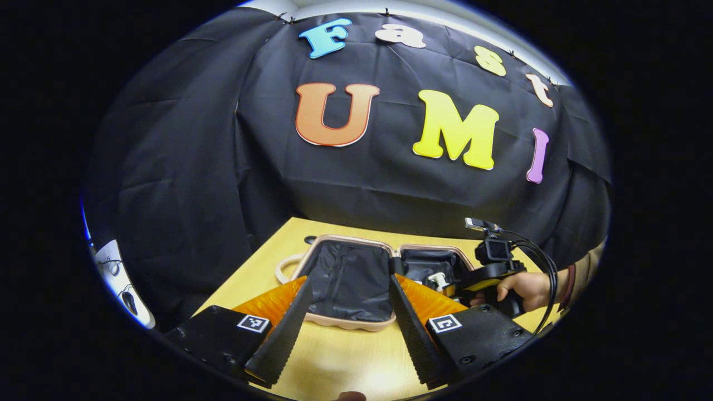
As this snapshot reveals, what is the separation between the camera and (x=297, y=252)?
1.519 ft

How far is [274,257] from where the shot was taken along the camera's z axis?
42.3 cm

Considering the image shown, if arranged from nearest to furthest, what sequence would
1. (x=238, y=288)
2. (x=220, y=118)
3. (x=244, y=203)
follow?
1. (x=238, y=288)
2. (x=220, y=118)
3. (x=244, y=203)

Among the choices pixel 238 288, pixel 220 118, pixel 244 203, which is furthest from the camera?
pixel 244 203

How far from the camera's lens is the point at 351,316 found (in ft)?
0.79

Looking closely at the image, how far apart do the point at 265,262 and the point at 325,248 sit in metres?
0.17

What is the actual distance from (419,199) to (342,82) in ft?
1.81

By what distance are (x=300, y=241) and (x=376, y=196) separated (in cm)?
30.7

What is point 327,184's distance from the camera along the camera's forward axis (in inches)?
23.75

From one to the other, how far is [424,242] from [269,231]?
63.2 centimetres

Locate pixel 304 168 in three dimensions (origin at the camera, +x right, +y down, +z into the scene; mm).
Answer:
(-178, -135, 587)

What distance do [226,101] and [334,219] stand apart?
0.69m

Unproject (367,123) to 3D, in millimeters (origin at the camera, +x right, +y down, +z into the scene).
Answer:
(39, -295, 529)

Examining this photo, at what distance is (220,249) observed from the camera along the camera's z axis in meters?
0.54

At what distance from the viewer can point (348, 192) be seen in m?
0.61

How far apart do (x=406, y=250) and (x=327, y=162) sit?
405mm

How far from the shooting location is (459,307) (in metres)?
0.08

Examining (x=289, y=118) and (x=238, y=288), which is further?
(x=289, y=118)

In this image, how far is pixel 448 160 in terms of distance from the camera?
1.791 feet

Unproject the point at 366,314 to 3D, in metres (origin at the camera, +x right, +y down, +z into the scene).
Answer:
(0.018, 0.218, 0.247)

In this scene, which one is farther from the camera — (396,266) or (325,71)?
(325,71)

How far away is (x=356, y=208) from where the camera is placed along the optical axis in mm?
629

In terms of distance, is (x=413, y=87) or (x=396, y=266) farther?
(x=413, y=87)
